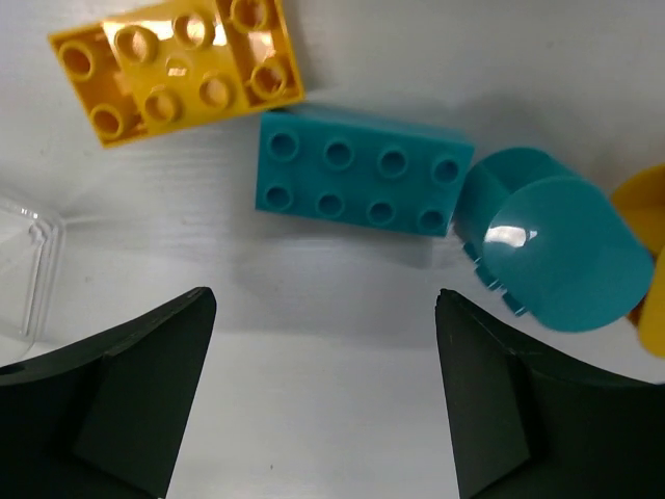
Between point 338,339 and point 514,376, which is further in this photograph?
point 338,339

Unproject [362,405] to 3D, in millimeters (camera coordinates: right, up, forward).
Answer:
(15, -77, 204)

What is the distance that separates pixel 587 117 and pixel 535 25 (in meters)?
0.04

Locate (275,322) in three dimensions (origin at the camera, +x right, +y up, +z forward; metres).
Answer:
(-0.025, -0.030, 0.178)

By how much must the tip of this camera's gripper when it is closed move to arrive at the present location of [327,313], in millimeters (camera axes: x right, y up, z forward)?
(4, -9, 25)

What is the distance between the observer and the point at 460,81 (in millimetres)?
127

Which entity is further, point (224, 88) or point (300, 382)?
point (300, 382)

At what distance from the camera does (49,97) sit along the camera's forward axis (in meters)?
0.13

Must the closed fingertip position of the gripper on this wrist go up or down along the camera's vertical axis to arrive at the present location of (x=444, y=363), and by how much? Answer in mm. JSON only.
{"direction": "down", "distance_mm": 18}

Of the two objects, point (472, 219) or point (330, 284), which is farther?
point (330, 284)

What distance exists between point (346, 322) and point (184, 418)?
76 millimetres

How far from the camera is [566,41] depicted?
12.1 centimetres

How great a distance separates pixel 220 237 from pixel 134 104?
5.7 centimetres

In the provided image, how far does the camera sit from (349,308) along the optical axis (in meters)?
0.17

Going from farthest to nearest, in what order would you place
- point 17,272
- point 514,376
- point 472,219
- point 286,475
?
point 286,475, point 17,272, point 472,219, point 514,376

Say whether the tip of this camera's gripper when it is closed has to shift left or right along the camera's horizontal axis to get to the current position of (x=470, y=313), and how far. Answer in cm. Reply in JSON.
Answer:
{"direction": "right", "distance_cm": 4.4}

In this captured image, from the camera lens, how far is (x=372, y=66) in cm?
12.6

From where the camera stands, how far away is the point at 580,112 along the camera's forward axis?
0.13 m

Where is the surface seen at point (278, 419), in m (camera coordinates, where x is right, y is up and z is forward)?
(-0.028, -0.086, 0.211)

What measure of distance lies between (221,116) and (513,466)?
0.11 meters

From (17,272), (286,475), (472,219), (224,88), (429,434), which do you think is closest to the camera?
(224,88)

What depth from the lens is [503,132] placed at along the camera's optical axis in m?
0.14

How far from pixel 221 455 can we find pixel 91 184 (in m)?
0.16

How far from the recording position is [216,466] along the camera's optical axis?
0.764 ft

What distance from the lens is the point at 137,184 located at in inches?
5.77

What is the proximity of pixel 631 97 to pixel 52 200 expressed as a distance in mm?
203

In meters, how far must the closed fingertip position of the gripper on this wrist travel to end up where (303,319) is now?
0.03
